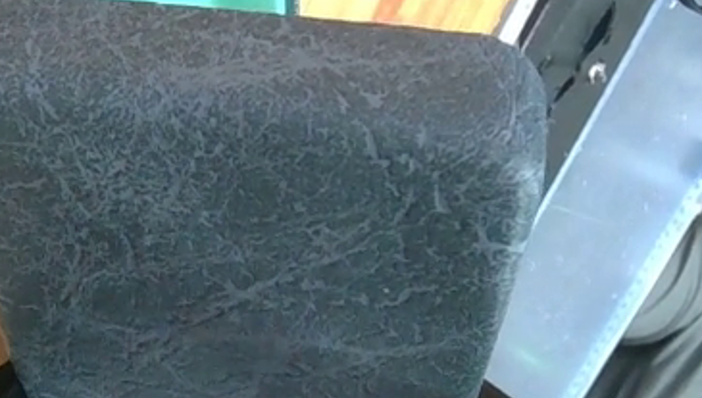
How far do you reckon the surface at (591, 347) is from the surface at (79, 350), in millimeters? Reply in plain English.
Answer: About 636 mm, straight-line.
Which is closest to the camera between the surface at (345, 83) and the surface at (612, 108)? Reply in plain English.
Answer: It's the surface at (345, 83).
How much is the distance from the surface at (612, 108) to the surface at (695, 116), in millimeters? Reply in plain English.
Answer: About 193 mm apart.
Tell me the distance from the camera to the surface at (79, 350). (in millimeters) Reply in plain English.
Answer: 103 mm from the camera.
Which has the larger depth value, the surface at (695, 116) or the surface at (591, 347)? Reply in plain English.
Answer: My answer is the surface at (591, 347).
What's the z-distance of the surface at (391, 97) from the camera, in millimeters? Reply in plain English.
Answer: 78 mm.
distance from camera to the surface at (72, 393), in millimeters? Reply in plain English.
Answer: It's roughly 110 mm from the lens.
